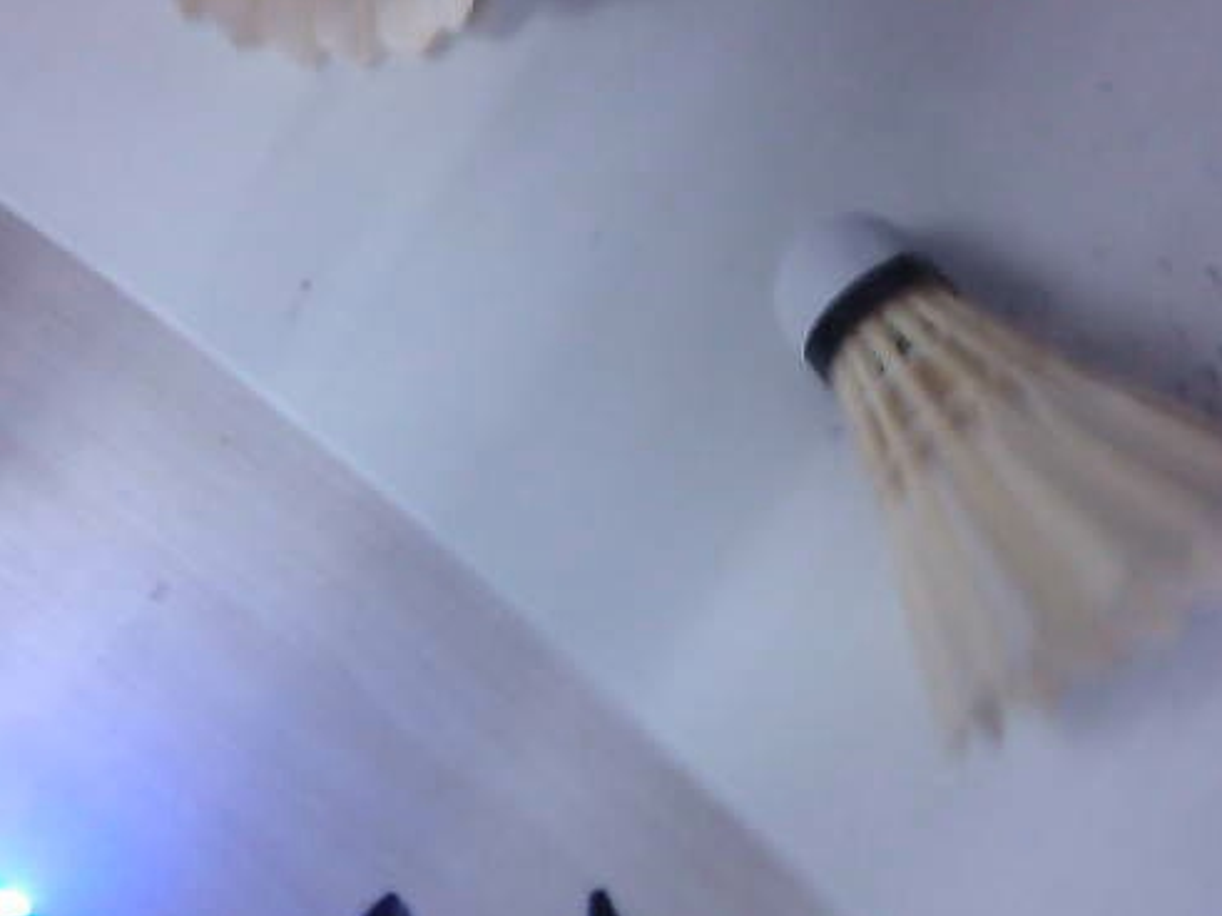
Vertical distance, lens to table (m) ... 0.211
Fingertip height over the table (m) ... 0.115
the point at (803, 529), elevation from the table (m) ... 0.000
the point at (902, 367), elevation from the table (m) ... 0.033
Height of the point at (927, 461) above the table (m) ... 0.028
